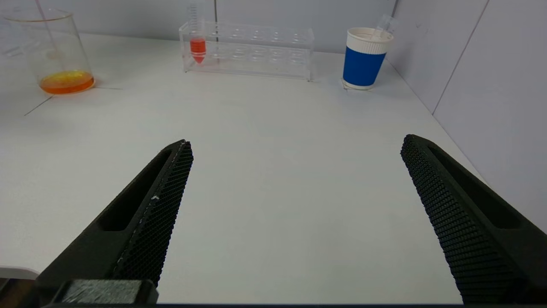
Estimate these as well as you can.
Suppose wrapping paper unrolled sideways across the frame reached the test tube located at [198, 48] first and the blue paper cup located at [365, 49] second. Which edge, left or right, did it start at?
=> left
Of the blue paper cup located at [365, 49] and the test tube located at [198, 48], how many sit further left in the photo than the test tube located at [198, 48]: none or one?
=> none
